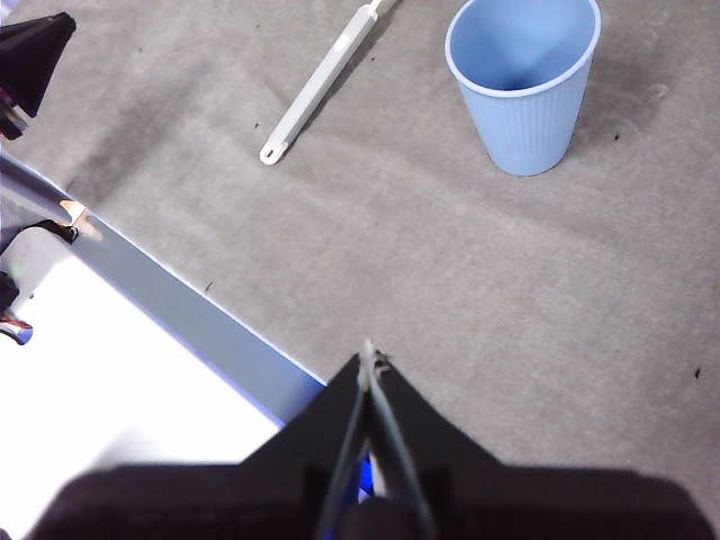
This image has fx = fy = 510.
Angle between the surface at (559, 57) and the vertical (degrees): 9
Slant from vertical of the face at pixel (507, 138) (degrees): 8
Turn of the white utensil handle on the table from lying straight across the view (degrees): 52
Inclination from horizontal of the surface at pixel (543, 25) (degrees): 80
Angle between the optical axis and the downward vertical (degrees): 28
